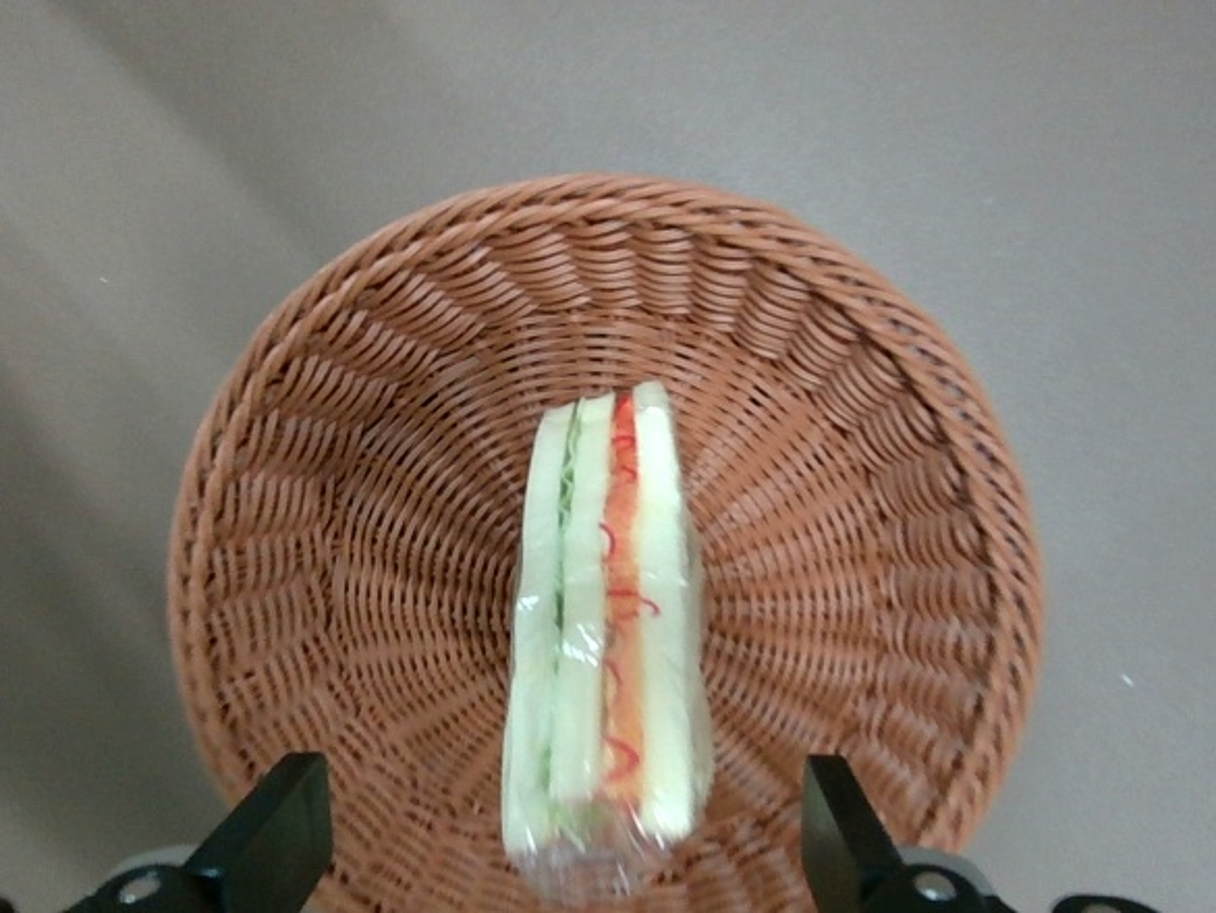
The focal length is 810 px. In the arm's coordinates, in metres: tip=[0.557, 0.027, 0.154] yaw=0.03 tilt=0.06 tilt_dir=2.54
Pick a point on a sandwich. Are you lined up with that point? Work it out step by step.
Sandwich: at (600, 646)
Going straight down, the gripper lands at: (594, 679)
Error right in the picture: about 0.001 m
Error up in the picture: about 0.006 m
Picture right, in the arm's axes = (cos(yaw), sin(yaw)) = (cos(0.03), sin(0.03)) = (1.000, 0.030)
Picture up, in the arm's axes = (-sin(yaw), cos(yaw)) = (-0.030, 1.000)
Move = error right * picture right + error up * picture up = 0.001 * (1.000, 0.030) + 0.006 * (-0.030, 1.000) = (0.001, 0.006) m
New position = tip + move = (0.557, 0.027) + (0.001, 0.006) = (0.558, 0.033) m
Distance to move = sqrt(0.001^2 + 0.006^2) = 0.006 m
Lined up (within 0.02 m)? 0.006 < 0.02, so yes
